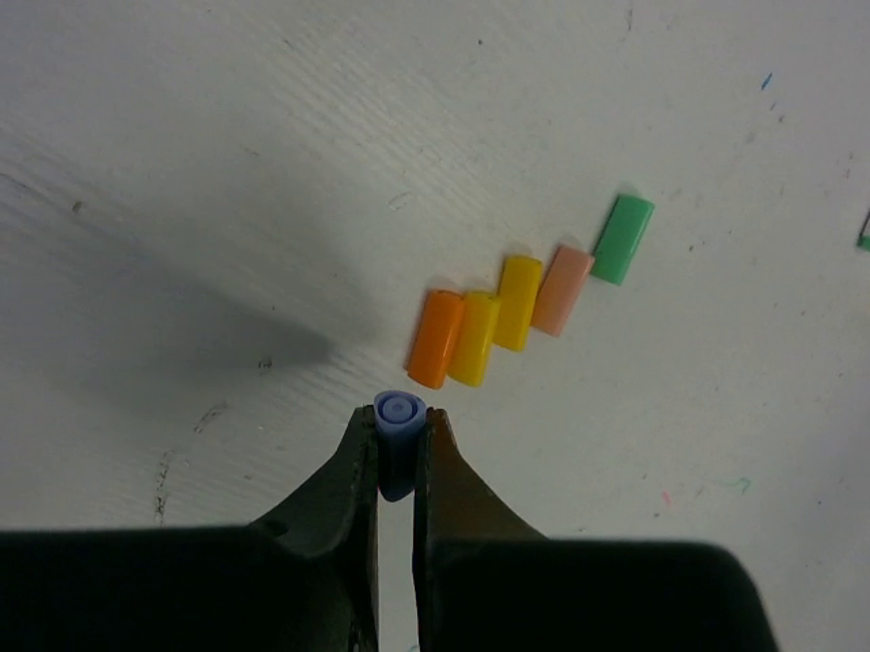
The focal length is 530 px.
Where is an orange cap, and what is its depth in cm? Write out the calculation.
Pixel: (445, 306)
Edge pixels: (422, 385), (449, 291)
Apparent size = √((449 - 422)² + (385 - 291)²) = 98 px
Actual size ≈ 3.2 cm
Depth = focal length · actual size / apparent size = 530 · 3.2 / 98 = 17.3 cm
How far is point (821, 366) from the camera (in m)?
0.281
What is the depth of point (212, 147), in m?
0.129
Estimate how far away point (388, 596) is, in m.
0.216
